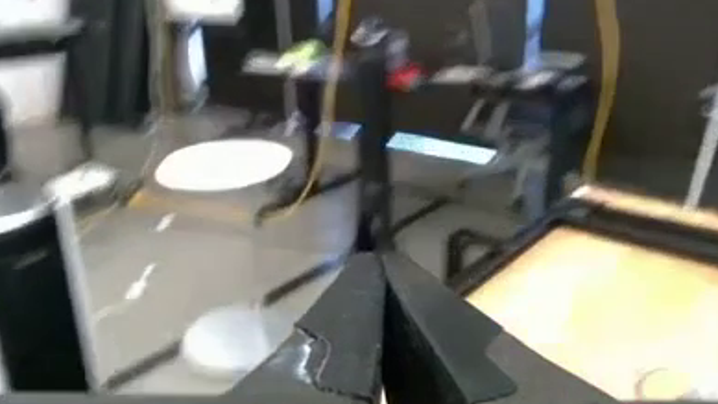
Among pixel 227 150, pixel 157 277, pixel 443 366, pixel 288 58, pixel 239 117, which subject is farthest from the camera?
pixel 239 117

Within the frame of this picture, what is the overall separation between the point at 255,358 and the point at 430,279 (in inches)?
82.90

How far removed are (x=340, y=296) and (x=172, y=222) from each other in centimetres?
344.1

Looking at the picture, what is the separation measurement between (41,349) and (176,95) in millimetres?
4578

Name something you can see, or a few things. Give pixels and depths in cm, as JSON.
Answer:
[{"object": "tall black-and-silver cylinder", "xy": [8, 285], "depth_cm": 72.4}]

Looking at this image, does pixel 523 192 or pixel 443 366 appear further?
pixel 523 192

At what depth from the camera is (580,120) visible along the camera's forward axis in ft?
9.83

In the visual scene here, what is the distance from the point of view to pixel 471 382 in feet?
0.21

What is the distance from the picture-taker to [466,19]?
3298 millimetres

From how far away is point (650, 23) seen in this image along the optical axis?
111.61 inches

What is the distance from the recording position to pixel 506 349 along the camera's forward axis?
7.0 centimetres

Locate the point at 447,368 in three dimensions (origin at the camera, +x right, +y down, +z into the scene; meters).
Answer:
(0.009, 0.018, 0.066)

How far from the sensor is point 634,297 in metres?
0.68

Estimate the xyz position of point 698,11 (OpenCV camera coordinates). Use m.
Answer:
(1.518, -0.853, 2.709)

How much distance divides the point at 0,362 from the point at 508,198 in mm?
2977

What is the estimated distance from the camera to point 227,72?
482.9cm

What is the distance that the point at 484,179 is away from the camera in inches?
145.35

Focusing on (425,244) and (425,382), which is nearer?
(425,382)
